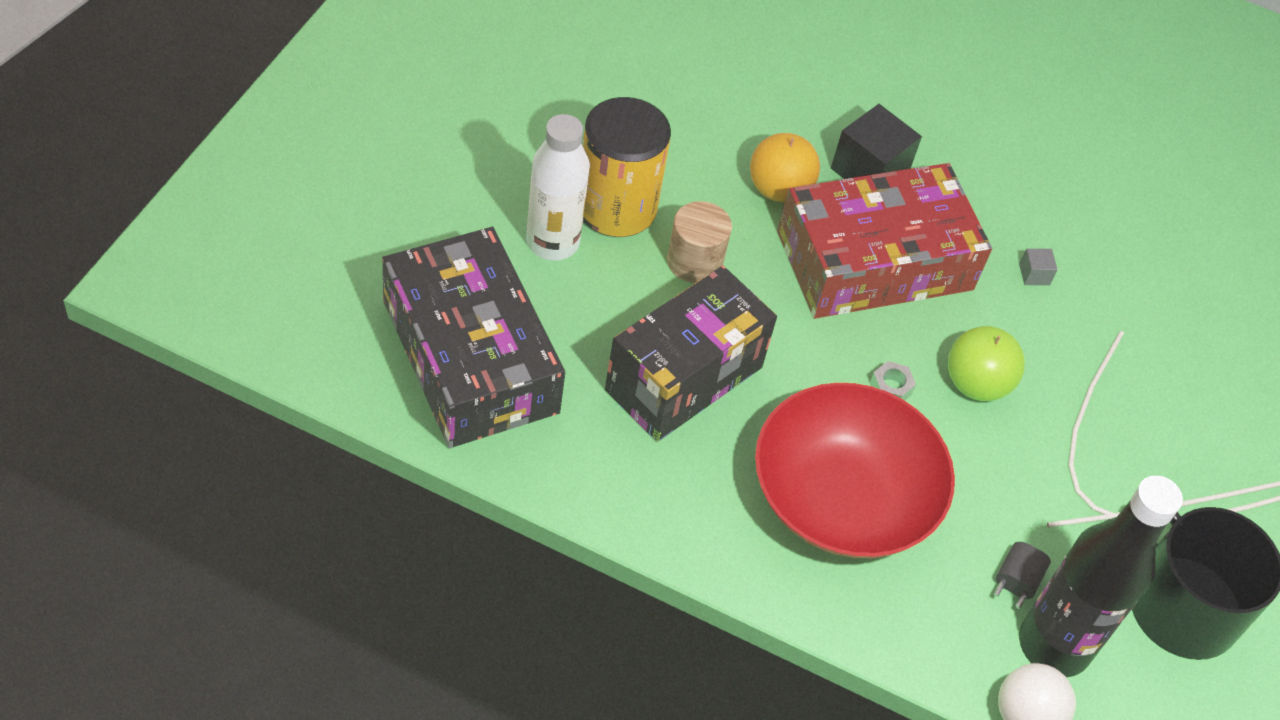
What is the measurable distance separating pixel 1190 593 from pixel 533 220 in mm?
617

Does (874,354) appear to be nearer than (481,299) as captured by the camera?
No

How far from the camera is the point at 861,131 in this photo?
1569mm

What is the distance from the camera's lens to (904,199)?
151.4cm

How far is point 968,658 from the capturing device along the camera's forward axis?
1335mm

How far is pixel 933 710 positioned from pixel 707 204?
1.558 ft

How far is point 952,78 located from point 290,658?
97.7cm

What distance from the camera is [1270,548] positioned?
1.33 metres

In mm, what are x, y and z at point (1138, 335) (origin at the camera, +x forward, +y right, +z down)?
(1536, 446, -22)

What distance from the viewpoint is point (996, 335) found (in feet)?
4.74

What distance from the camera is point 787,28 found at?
5.613 feet

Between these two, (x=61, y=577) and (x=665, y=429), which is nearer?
(x=665, y=429)

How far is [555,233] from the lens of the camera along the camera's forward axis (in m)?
1.48

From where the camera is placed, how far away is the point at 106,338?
2.18m

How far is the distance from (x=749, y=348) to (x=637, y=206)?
177 mm

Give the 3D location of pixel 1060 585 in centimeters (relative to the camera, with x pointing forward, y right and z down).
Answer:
(126.2, 30.9, 16.6)

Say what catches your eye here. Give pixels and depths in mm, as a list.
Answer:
- bottle (1099,581): 1219 mm
- box (689,352): 1376 mm

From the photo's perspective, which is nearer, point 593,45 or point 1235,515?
point 1235,515
